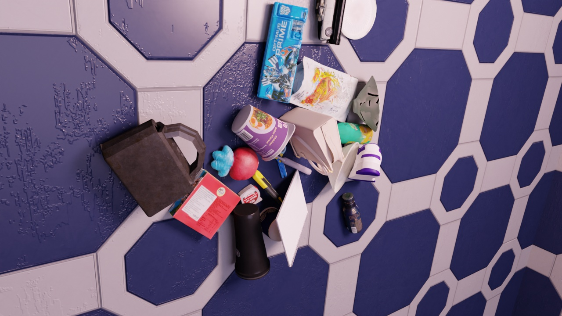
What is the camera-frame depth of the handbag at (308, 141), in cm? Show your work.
Edge pixels: (298, 107), (328, 175)
Physical size across the view: about 21.1 cm
Size in the image = sqrt((328 - 298)^2 + (175 - 107)^2) = 74 px
Focal length: about 400 px
Distance = focal length * physical size / size in the image = 400 * 21.1 / 74 = 114.1 cm
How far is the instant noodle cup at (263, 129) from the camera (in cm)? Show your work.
Edge pixels: (235, 116), (285, 146)
Physical size across the view: about 15.4 cm
Size in the image = sqrt((285 - 235)^2 + (146 - 116)^2) = 58 px
Distance = focal length * physical size / size in the image = 400 * 15.4 / 58 = 106.2 cm
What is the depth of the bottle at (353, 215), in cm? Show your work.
Edge pixels: (346, 192), (356, 233)
Physical size across the view: about 14.8 cm
Size in the image = sqrt((356 - 346)^2 + (233 - 192)^2) = 42 px
Distance = focal length * physical size / size in the image = 400 * 14.8 / 42 = 141.0 cm
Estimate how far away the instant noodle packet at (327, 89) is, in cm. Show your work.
Edge pixels: (294, 78), (352, 100)
Physical size across the view: about 18.2 cm
Size in the image = sqrt((352 - 294)^2 + (100 - 78)^2) = 62 px
Distance = focal length * physical size / size in the image = 400 * 18.2 / 62 = 117.4 cm
